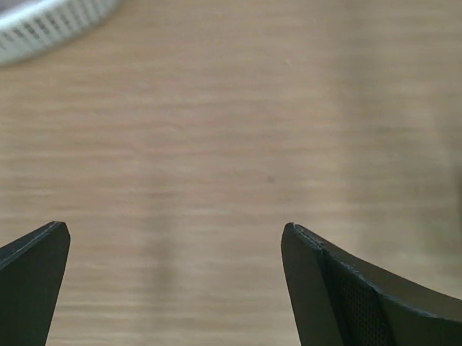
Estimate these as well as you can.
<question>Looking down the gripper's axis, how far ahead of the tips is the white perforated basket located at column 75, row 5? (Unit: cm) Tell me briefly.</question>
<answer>It's 29.3 cm.</answer>
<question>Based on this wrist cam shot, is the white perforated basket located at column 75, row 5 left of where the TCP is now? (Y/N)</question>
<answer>Y.</answer>
